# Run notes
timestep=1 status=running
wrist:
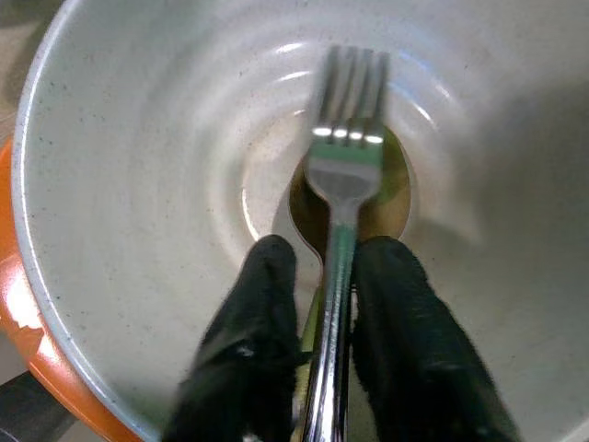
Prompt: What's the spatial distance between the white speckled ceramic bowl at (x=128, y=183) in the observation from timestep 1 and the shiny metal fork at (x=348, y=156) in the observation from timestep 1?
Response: 7.4 centimeters.

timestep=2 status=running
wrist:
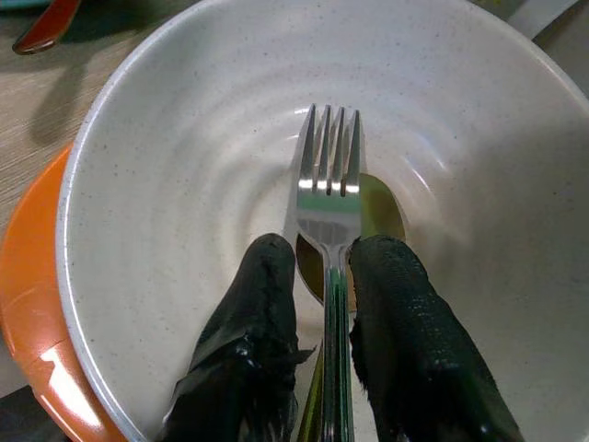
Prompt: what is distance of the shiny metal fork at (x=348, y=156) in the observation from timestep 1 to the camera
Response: 13.0 centimeters.

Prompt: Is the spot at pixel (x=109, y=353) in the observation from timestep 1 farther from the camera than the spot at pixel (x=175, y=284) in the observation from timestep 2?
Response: No.

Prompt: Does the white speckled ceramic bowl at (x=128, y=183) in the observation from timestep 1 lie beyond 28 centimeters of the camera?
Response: No.

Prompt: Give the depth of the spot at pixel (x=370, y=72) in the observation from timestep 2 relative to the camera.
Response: 14.2 centimeters.

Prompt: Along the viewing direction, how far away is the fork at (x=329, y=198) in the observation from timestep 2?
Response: 13.2 centimeters.

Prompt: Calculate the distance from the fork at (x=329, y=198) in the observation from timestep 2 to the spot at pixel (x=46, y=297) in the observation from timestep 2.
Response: 11.0 centimeters.

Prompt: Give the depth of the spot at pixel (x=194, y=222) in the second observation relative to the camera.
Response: 13.6 centimeters.

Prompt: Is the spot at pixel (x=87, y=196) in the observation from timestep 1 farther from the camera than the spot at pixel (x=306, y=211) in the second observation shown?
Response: No.

